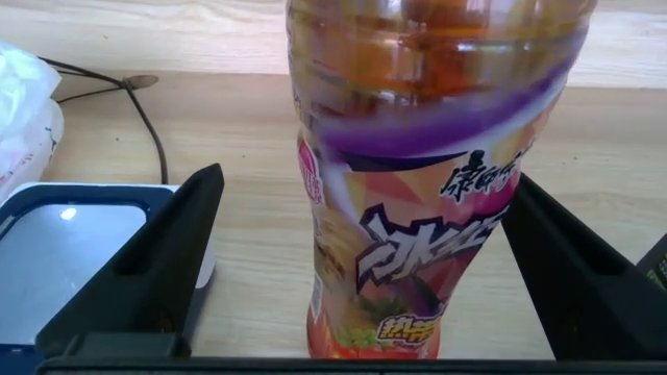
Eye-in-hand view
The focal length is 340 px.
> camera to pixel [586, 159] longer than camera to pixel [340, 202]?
Yes.
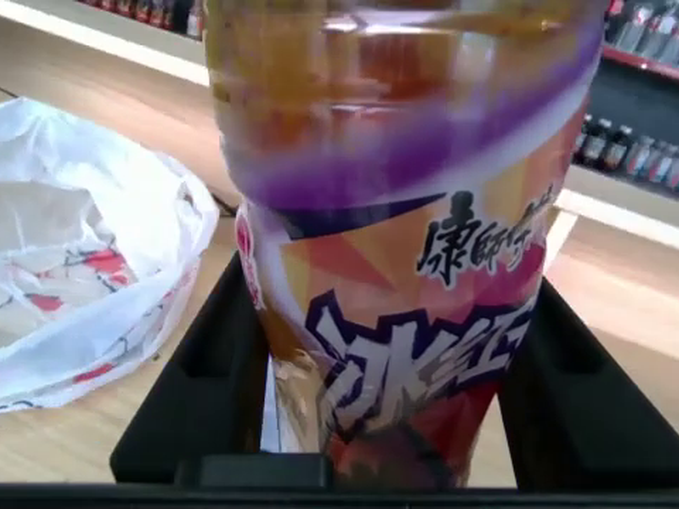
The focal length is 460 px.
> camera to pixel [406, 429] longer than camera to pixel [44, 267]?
No.
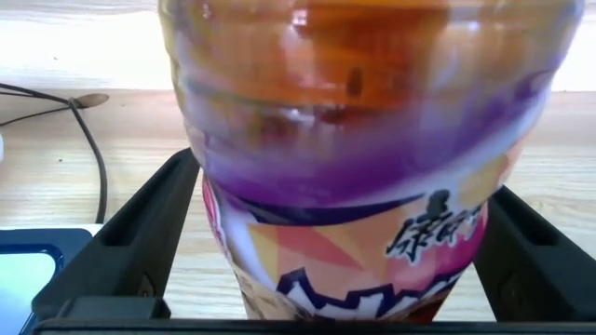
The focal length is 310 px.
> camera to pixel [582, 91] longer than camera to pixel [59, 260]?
Yes.
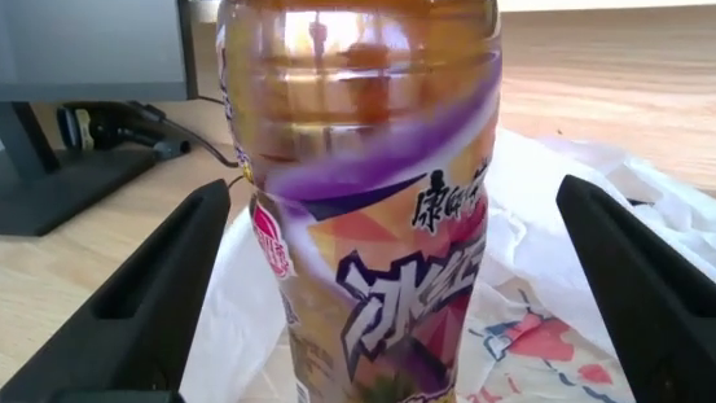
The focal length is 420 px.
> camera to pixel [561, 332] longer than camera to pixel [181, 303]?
Yes.
